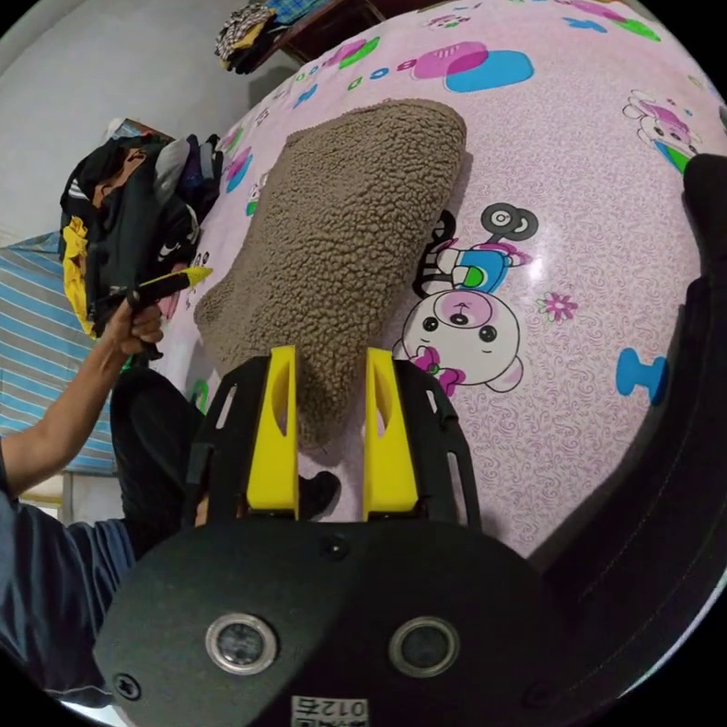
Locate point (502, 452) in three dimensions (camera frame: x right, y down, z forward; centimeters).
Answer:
(10.3, 6.5, 17.0)

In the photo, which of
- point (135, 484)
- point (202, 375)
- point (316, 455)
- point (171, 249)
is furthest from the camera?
point (171, 249)

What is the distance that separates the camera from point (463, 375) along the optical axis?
194 millimetres

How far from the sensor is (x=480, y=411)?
183 millimetres

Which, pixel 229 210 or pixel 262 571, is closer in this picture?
pixel 262 571

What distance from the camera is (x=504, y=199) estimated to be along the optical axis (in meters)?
0.181

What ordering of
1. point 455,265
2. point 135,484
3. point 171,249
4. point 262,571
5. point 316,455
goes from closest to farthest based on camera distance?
1. point 262,571
2. point 455,265
3. point 316,455
4. point 135,484
5. point 171,249

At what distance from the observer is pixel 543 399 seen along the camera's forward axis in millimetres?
159

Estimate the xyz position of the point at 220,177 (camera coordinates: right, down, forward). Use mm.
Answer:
(-503, -672, 686)

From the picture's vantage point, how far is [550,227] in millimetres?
160

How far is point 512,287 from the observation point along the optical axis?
177mm

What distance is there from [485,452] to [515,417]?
0.110 feet

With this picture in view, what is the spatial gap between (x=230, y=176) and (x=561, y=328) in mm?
931

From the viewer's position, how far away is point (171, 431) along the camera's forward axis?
35.6cm

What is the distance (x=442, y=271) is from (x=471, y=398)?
10.9 centimetres

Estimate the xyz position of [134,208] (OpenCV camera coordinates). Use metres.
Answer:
(-0.644, -0.438, 0.462)

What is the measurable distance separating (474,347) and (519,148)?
0.202m

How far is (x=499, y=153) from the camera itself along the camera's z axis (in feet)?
0.599

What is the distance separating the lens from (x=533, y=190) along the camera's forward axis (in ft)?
0.545

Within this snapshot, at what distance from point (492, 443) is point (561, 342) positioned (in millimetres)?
87

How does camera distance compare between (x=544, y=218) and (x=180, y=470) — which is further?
(x=180, y=470)

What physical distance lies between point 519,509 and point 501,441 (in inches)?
2.16

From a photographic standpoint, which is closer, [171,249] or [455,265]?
[455,265]
